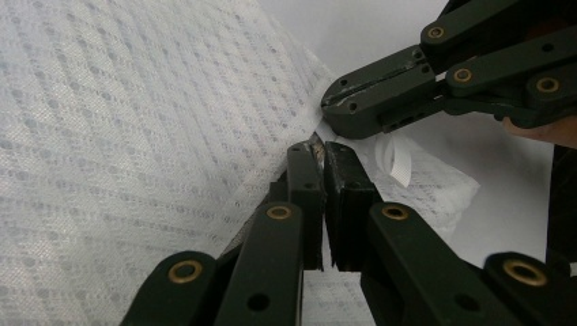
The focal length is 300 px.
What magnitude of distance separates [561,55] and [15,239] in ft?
0.513

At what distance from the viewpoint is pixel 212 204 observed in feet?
0.314

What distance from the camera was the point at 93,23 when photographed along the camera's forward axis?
9.6 centimetres

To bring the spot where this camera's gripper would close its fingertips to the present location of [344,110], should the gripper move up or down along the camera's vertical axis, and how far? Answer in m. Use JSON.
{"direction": "up", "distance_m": 0.021}

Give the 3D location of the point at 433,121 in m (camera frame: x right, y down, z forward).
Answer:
(0.081, -0.023, 0.165)

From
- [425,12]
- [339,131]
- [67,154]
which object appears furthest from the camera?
[425,12]

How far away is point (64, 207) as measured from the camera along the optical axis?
0.256 feet

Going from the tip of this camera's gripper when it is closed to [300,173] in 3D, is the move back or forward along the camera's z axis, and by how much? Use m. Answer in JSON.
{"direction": "back", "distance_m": 0.027}

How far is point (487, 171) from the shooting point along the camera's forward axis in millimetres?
174

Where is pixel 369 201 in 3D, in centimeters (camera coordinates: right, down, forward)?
(2.1, 1.0, 7.5)

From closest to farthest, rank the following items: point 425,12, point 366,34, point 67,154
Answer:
point 67,154 < point 366,34 < point 425,12

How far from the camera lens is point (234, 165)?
103 mm

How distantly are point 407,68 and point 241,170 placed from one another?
0.229ft

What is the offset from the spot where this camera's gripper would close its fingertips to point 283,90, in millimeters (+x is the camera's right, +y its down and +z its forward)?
(-12, -32, 11)

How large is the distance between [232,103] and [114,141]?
41mm

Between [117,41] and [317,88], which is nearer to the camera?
[117,41]

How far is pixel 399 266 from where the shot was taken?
0.056 metres

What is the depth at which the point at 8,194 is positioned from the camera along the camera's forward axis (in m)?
0.074

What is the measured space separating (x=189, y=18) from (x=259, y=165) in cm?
6.3

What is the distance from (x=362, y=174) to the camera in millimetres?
82

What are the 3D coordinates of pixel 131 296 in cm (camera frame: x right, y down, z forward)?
(-4.2, 3.6, 7.9)

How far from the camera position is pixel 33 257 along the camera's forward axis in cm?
7.2

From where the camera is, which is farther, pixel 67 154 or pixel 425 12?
pixel 425 12

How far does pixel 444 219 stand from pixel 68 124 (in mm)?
155

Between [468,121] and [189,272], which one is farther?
[468,121]

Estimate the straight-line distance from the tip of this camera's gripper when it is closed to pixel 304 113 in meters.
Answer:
0.026

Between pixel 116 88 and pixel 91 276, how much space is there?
0.056 m
